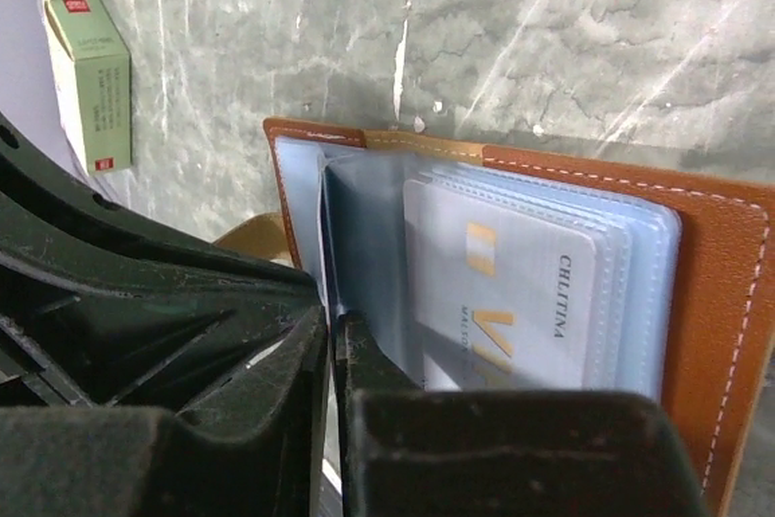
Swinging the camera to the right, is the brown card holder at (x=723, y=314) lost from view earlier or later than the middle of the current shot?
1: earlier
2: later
2: later

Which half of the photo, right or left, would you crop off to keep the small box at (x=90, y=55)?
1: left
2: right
2: right

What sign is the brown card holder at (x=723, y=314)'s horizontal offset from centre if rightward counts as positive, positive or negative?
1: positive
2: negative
1: positive

